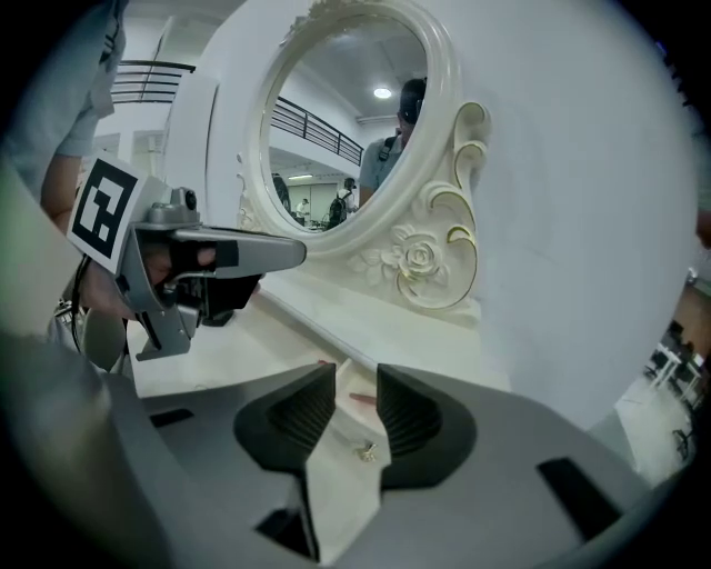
When the point at <316, 350> and the point at <279, 281> are compared by distance to the camera, the closer is the point at <316, 350>.
Given the point at <317, 263> and the point at <409, 243>, the farther one from the lens is the point at <317, 263>.
The camera sees the point at <253, 242> at a depth of 11 centimeters.
Measured from the camera, the farther of the point at <424, 311> and the point at <251, 302> is the point at <251, 302>.
The straight-line distance between the point at <316, 350> and the point at <279, 281> is 16 centimeters.
